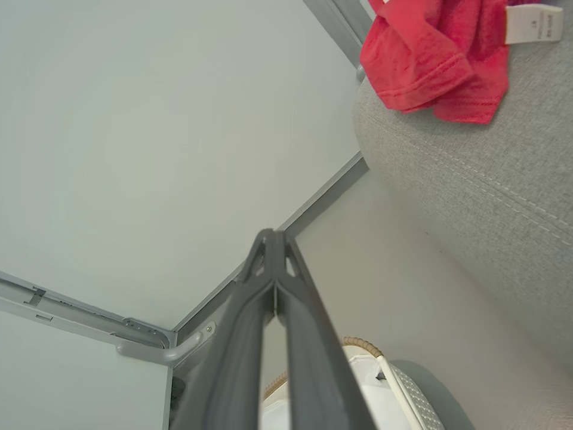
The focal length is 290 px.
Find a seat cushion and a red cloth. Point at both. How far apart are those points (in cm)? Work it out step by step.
Seat cushion: pixel (523, 187), depth ≈ 18.0 cm
Red cloth: pixel (435, 49), depth ≈ 18.1 cm
Gap across the image ≈ 10.4 cm
Depth gap = 18.1 - 18.0 = 0.1 cm
Total distance = sqrt(gap across the image^2 + depth gap^2) = sqrt(10.4^2 + 0.1^2) = 10.4 cm
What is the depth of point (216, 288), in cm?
90.9
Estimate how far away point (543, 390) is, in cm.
35.1
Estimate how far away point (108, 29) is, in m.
0.51
